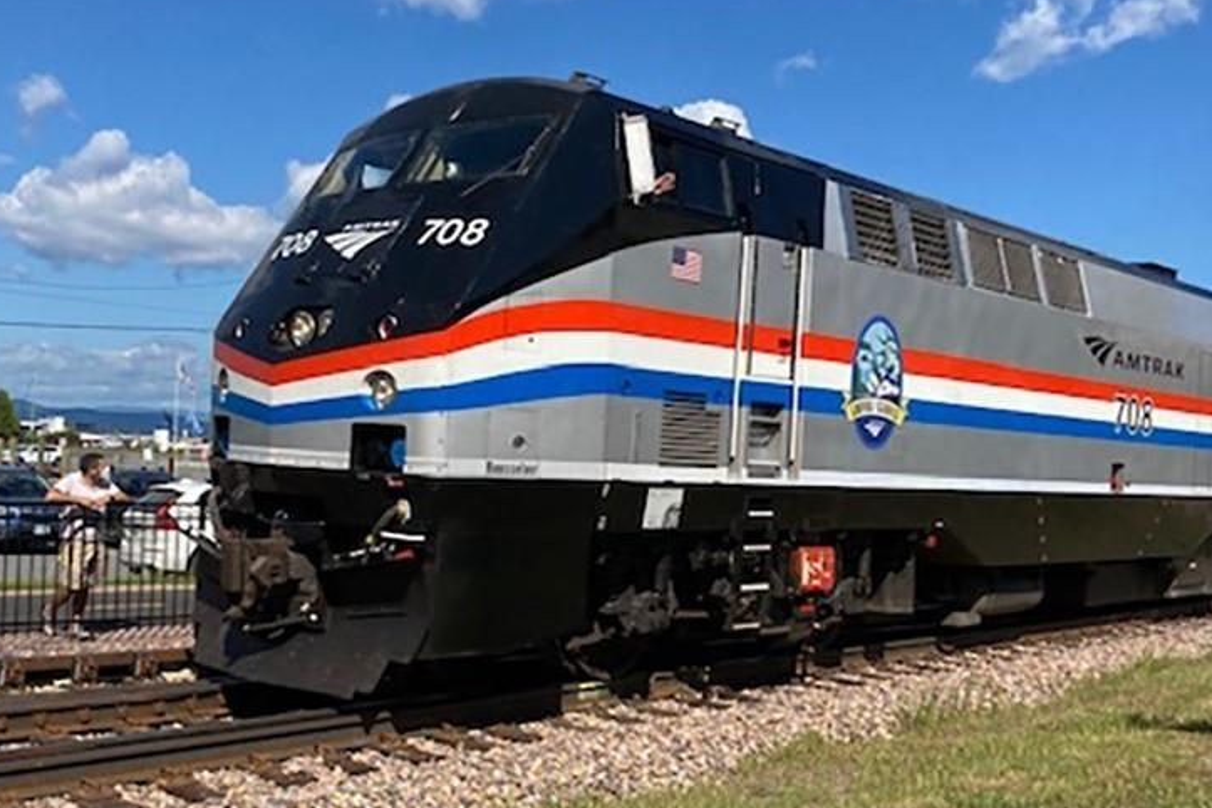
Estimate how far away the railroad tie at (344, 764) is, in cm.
864.1
